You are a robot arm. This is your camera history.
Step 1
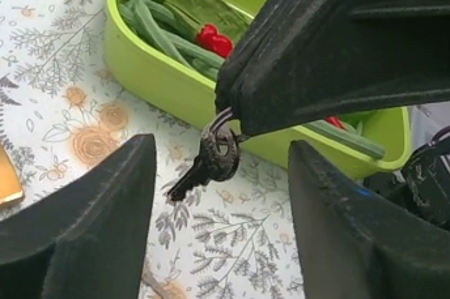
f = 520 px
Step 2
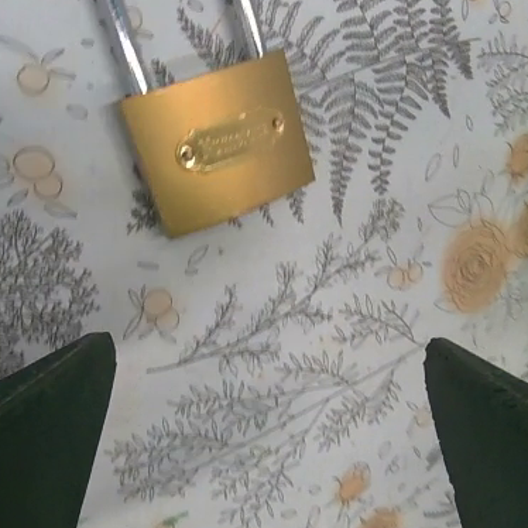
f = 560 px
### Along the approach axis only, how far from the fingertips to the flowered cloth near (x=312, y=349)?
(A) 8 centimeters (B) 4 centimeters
B

